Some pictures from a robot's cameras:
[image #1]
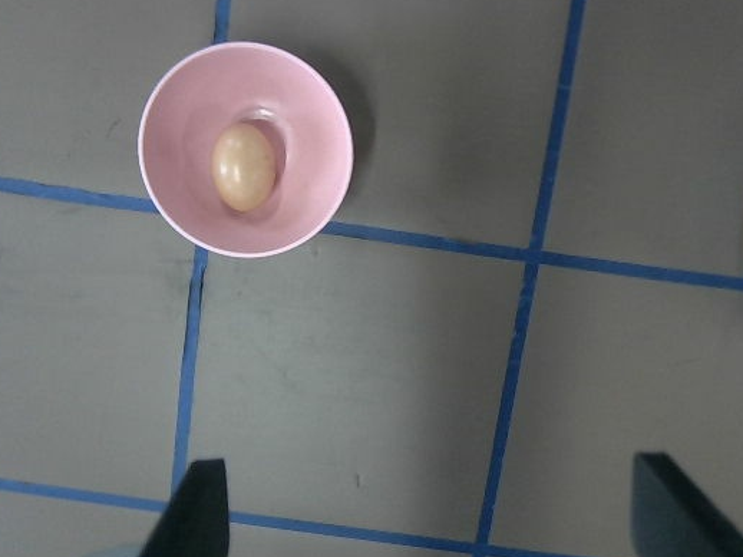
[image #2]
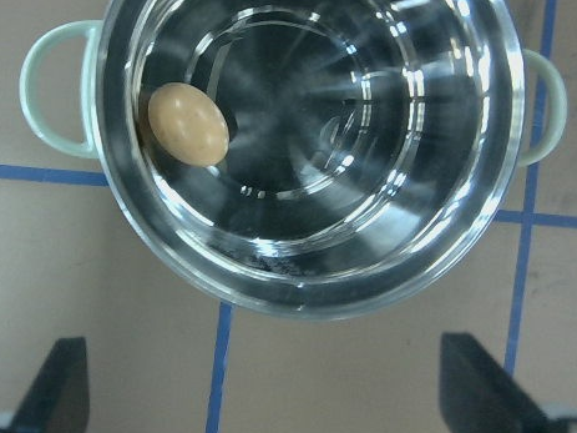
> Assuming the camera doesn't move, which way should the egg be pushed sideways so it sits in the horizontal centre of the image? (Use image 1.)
right
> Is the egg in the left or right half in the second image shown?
left
